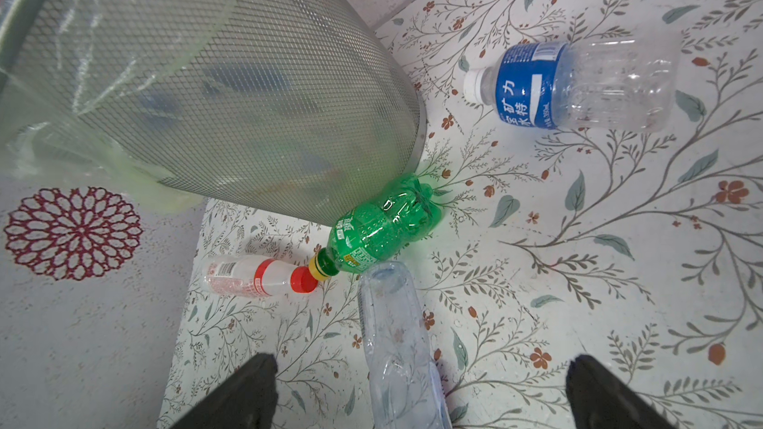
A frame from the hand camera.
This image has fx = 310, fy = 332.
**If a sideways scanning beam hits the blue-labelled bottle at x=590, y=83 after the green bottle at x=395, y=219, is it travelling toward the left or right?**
right

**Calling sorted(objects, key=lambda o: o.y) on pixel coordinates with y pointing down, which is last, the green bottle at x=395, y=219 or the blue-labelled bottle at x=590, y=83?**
the green bottle

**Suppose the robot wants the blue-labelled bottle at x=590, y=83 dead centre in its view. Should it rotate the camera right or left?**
right

